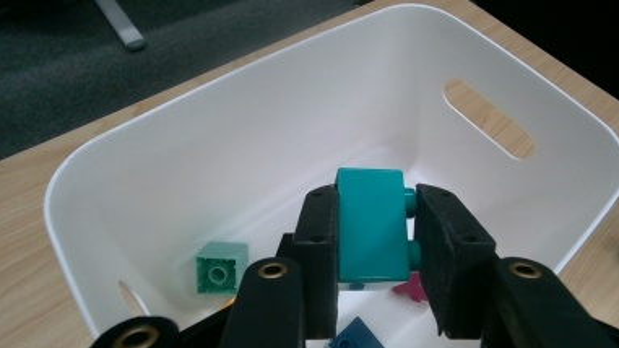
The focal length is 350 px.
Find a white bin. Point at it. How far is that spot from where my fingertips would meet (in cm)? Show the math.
Where the fingertips would meet: at (373, 219), depth ≈ 11.4 cm
White bin: at (195, 176), depth ≈ 22.7 cm
Forward = object depth - fingertip depth = 22.7 - 11.4 = 11.3 cm
Right of the fingertips ≈ -10.5 cm
Down from the fingertips ≈ -2.0 cm
Total distance = sqrt(forward^2 + right^2 + down^2) = sqrt(11.3^2 + (-10.5)^2 + (-2.0)^2) = 15.6 cm
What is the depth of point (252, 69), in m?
0.197
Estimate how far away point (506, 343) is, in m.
0.069
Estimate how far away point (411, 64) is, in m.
0.276
